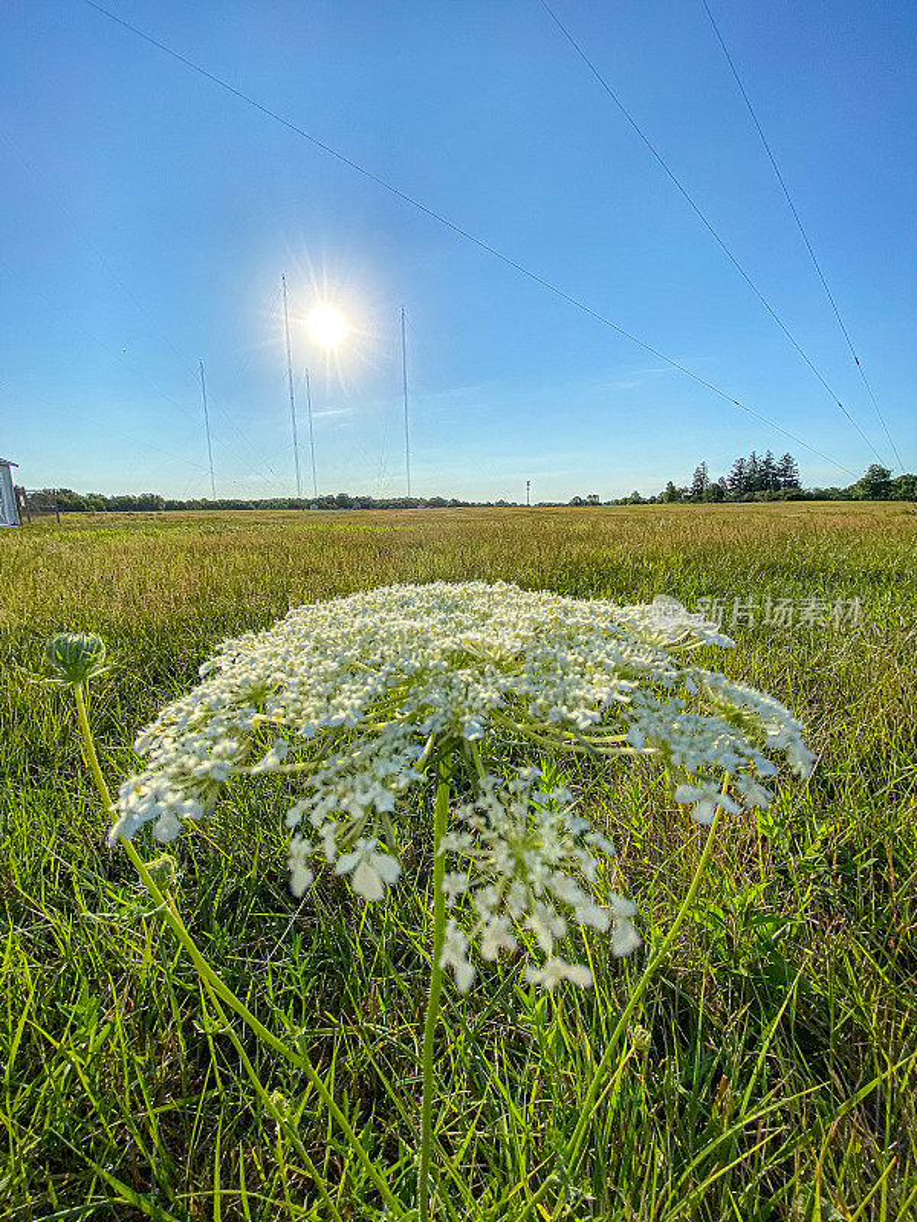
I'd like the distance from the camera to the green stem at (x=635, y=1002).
Depth: 9.6 cm.
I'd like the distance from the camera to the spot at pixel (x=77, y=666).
Depth: 10.8 cm.
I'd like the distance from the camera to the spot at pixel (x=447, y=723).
Depth: 9.9 cm.
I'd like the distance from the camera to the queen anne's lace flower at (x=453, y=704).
Depth: 9.9 cm.
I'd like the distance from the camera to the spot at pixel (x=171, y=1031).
Depth: 14.7 cm.
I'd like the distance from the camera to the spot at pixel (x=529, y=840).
Depth: 9.2 cm.
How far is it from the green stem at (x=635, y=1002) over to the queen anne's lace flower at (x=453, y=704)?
They're about 5.1 cm apart.
